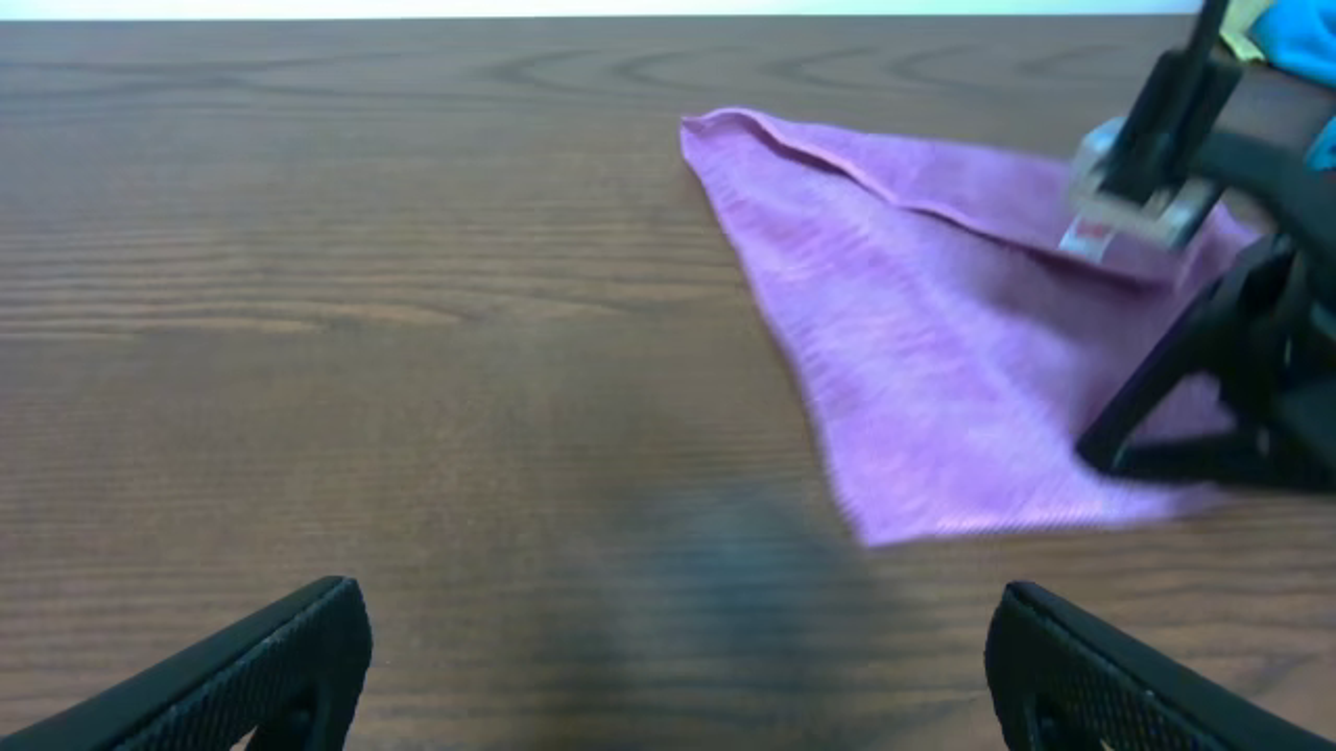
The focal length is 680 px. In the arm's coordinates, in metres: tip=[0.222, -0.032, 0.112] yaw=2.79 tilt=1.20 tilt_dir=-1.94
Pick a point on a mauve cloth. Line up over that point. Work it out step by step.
Mauve cloth: pixel (967, 341)
Spot straight below the gripper: below the picture
Error right in the picture ≈ 0.140 m
Error up in the picture ≈ 0.184 m
Picture right, in the arm's axes = (cos(yaw), sin(yaw)) = (cos(2.79), sin(2.79)) = (-0.939, 0.344)
Picture up, in the arm's axes = (-sin(yaw), cos(yaw)) = (-0.344, -0.939)
Move = error right * picture right + error up * picture up = 0.140 * (-0.939, 0.344) + 0.184 * (-0.344, -0.939) = (-0.195, -0.125) m
Goal = tip + move = (0.222, -0.032) + (-0.195, -0.125) = (0.027, -0.157) m
Length of the move = sqrt((-0.195)^2 + (-0.125)^2) = 0.232 m
Lined up before moving (within 0.02 m)? 0.232 >= 0.02, so no
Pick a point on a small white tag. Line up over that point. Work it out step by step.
Small white tag: pixel (1088, 249)
Spot straight below the gripper: below the picture
Error right in the picture ≈ 0.218 m
Error up in the picture ≈ 0.244 m
Picture right, in the arm's axes = (cos(yaw), sin(yaw)) = (cos(2.79), sin(2.79)) = (-0.939, 0.344)
Picture up, in the arm's axes = (-sin(yaw), cos(yaw)) = (-0.344, -0.939)
Move = error right * picture right + error up * picture up = 0.218 * (-0.939, 0.344) + 0.244 * (-0.344, -0.939) = (-0.289, -0.154) m
Goal = tip + move = (0.222, -0.032) + (-0.289, -0.154) = (-0.067, -0.186) m
Length of the move = sqrt((-0.289)^2 + (-0.154)^2) = 0.327 m
Lined up before moving (within 0.02 m)? 0.327 >= 0.02, so no
